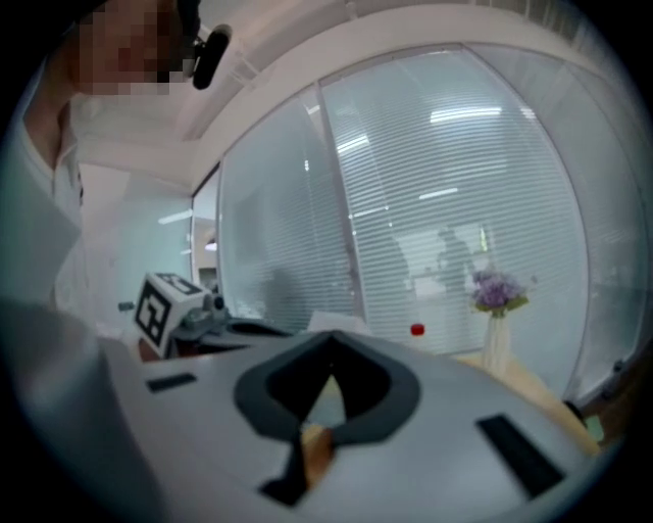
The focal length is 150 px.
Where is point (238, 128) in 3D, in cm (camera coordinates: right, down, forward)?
(-83.6, -121.1, 105.0)

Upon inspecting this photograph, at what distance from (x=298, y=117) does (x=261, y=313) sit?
1233mm

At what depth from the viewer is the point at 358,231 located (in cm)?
60.5

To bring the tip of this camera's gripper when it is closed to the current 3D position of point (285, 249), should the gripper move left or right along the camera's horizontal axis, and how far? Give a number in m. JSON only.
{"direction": "left", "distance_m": 0.214}

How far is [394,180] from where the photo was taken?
54.2 cm

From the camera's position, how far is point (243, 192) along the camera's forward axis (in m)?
0.958

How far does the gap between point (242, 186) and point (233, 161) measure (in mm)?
371

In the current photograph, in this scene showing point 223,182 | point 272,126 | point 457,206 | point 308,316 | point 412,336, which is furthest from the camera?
point 223,182

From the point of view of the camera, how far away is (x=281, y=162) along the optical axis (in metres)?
0.802

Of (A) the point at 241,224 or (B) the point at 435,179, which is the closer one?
(B) the point at 435,179

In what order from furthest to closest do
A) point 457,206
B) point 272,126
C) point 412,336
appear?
point 272,126
point 457,206
point 412,336

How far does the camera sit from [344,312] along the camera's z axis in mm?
622

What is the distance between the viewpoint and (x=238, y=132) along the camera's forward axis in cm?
103.9

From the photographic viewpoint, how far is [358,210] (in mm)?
607

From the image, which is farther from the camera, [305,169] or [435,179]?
[305,169]

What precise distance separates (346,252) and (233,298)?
90.7 cm

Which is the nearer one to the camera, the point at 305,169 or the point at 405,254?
the point at 405,254

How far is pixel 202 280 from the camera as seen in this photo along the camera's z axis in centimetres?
158.4

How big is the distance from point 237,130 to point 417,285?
1.819m

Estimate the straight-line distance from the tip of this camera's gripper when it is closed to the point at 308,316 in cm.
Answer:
63.8

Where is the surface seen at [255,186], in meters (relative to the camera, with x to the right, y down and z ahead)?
(-0.475, -0.472, 0.897)

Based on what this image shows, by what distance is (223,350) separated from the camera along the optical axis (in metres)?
0.117

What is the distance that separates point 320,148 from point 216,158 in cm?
128.3

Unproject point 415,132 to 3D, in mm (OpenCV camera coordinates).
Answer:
(367, -532, 487)

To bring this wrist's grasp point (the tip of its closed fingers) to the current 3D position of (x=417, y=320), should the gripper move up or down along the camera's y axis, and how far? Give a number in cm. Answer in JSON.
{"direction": "down", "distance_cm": 17.3}

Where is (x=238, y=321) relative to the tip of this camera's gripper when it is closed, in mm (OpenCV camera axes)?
(-112, 29, 72)

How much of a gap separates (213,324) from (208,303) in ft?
0.092
